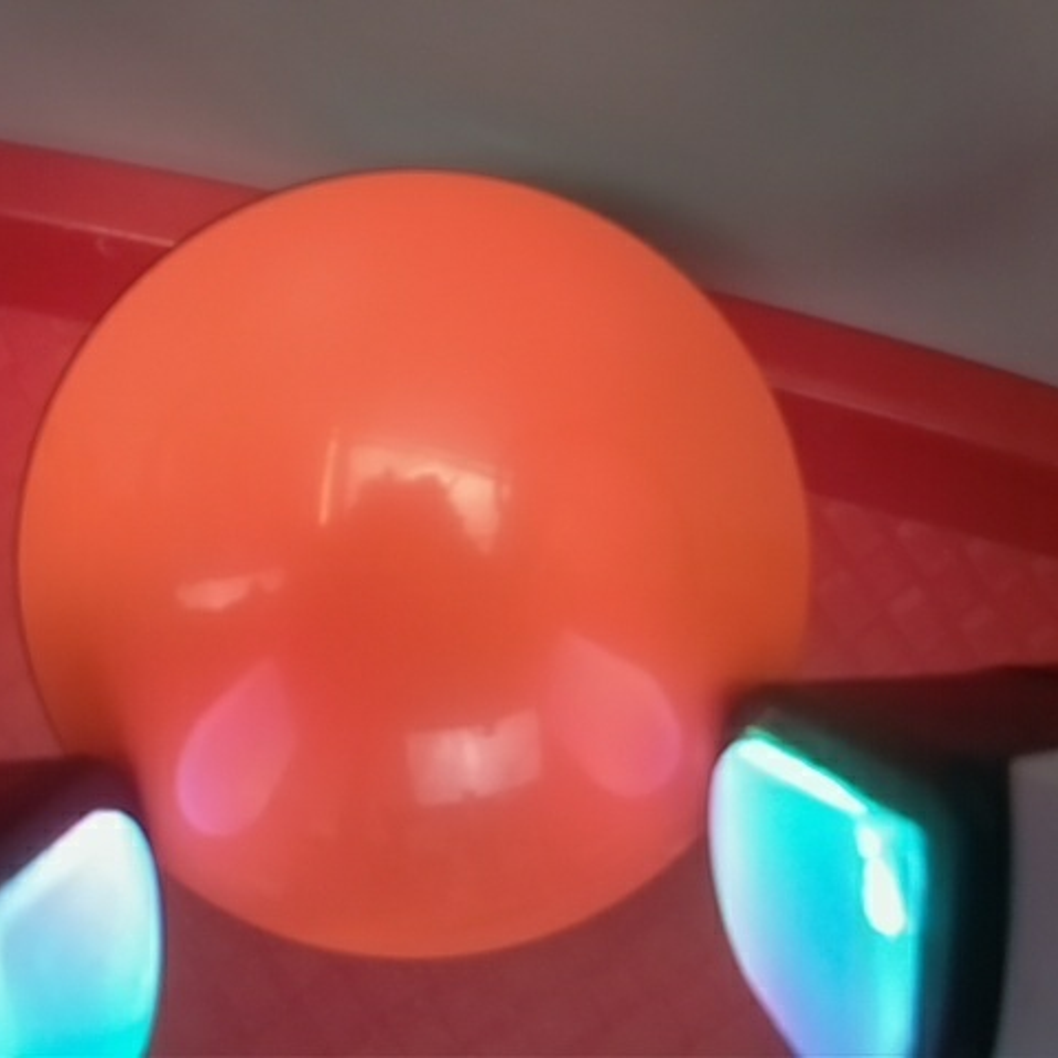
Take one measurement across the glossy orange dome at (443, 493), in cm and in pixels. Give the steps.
Physical size: about 6.8 cm
Edge pixels: (221, 906), (593, 216)
Size in the image = sqrt((593 - 221)^2 + (906 - 216)^2) = 784 px
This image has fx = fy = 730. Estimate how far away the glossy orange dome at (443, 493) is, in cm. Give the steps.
Distance = focal length * physical size / size in the image = 730 * 6.8 / 784 = 6.3 cm
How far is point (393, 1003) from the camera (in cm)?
9.5
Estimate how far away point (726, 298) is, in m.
0.097
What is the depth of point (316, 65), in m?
0.077
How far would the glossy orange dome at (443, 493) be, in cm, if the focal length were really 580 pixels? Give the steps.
Distance = focal length * physical size / size in the image = 580 * 6.8 / 784 = 5.0 cm
